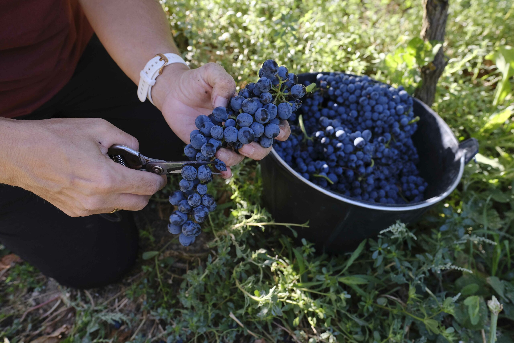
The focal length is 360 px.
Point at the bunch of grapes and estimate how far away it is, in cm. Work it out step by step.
Position in the image: (231, 135)
Edges: (168, 229), (287, 69)
Apparent size = √((287 − 168)² + (229 − 69)²) = 199 px
Physical size ≈ 21.0 cm
Distance = focal length × physical size ÷ apparent size = 360 × 21.0 ÷ 199 = 38.0 cm
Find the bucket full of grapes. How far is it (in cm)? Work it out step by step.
Position in the image: (360, 162)
Edges: (264, 189), (474, 139)
Apparent size = √((474 − 264)² + (189 − 139)²) = 216 px
Physical size ≈ 33.6 cm
Distance = focal length × physical size ÷ apparent size = 360 × 33.6 ÷ 216 = 56.0 cm
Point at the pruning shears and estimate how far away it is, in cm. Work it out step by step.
Position in the image: (149, 162)
Edges: (108, 154), (220, 174)
Apparent size = √((220 − 108)² + (174 − 154)²) = 114 px
Physical size ≈ 12.6 cm
Distance = focal length × physical size ÷ apparent size = 360 × 12.6 ÷ 114 = 39.8 cm
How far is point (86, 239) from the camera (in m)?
0.580
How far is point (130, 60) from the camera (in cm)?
52.9
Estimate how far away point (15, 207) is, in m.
0.514
